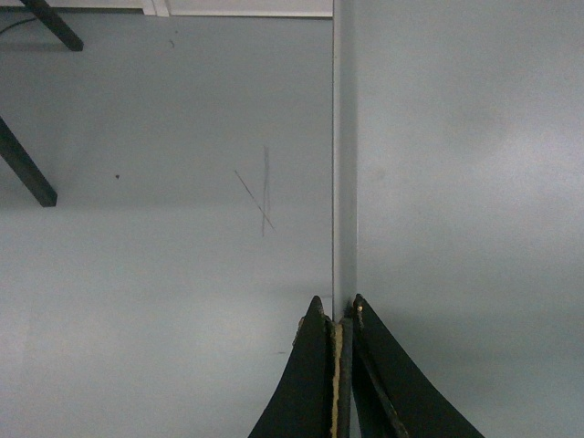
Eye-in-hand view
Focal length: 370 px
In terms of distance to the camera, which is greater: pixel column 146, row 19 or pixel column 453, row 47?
pixel column 146, row 19
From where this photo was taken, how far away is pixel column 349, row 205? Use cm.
11.2 cm
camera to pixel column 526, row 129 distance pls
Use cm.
11.7 cm
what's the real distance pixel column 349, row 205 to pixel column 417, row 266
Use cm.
2.7 cm
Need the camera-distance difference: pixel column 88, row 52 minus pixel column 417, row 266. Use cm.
106.9 cm
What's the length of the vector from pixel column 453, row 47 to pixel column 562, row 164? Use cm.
5.1 cm
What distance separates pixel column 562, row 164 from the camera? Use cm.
11.6 cm
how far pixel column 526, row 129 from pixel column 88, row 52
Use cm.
140.5 cm
